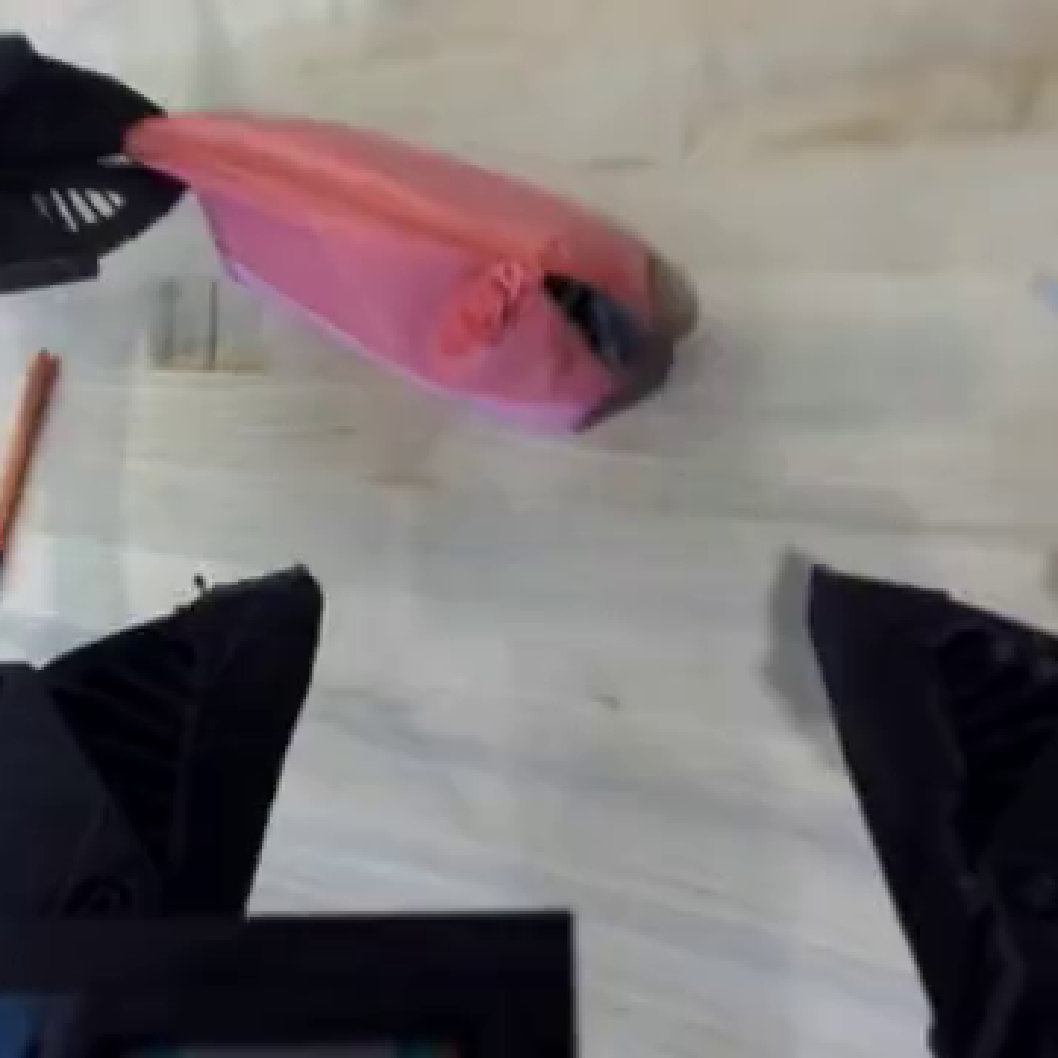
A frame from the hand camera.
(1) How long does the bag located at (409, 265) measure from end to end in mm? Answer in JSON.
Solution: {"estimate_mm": 227}
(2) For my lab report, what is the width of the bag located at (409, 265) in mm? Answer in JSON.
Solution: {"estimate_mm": 81}
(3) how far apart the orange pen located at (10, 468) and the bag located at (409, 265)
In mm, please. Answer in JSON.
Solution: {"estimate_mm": 333}
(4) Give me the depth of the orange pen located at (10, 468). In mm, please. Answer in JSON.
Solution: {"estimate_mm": 584}
